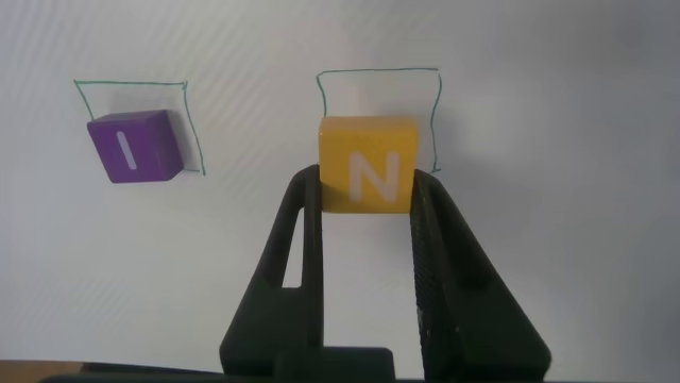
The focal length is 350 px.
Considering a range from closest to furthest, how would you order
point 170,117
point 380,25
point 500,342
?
point 500,342, point 380,25, point 170,117

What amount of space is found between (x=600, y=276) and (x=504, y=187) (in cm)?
7.7

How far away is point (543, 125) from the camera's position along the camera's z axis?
0.144m

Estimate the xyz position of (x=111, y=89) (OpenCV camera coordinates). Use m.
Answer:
(-0.102, -0.047, 0.153)

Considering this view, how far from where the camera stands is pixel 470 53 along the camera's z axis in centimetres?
13.4

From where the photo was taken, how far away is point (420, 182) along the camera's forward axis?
112 mm

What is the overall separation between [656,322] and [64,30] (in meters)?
0.324

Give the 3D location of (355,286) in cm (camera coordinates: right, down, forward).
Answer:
(1.0, 5.1, 19.5)

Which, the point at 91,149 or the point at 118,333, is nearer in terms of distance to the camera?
the point at 91,149

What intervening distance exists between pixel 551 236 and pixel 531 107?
0.068 metres

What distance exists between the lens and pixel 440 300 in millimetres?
80

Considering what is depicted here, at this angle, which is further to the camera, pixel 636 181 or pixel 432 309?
pixel 636 181

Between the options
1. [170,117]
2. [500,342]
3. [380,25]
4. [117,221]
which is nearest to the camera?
[500,342]

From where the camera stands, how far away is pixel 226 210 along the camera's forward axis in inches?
7.02

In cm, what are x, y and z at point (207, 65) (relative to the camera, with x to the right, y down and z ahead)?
(-5.5, -5.5, 14.5)

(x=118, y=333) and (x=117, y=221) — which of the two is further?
(x=118, y=333)

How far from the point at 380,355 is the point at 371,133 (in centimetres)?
6.7

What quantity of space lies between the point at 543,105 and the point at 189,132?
0.507 feet

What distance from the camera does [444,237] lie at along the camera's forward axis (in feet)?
0.316

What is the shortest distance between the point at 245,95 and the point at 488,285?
0.396 feet

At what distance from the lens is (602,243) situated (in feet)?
0.549

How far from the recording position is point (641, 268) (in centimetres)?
17.2

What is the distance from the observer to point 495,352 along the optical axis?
65mm
